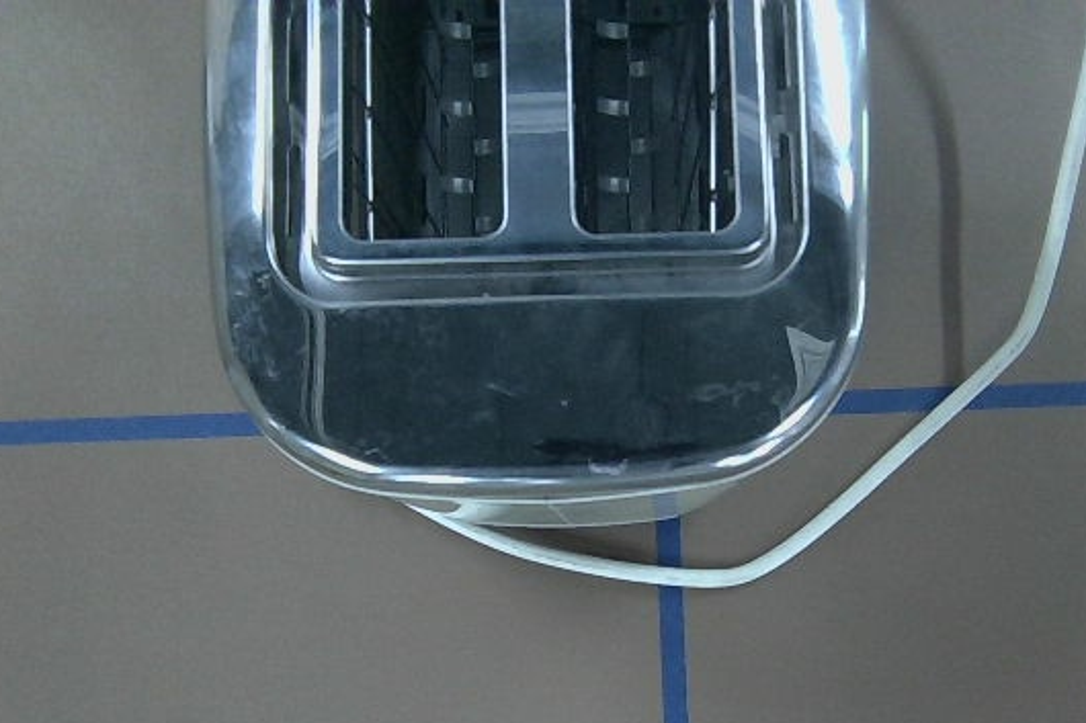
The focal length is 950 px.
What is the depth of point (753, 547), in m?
0.395
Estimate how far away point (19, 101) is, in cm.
41.2
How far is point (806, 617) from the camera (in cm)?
39.3
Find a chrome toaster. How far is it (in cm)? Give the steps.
Position in the image: (535, 226)
Opposite edges: (214, 264), (865, 264)
Size in the image = 865 − 214 = 651 px
True size ≈ 14.9 cm
Depth = focal length × true size ÷ size in the image = 950 × 14.9 ÷ 651 = 21.7 cm
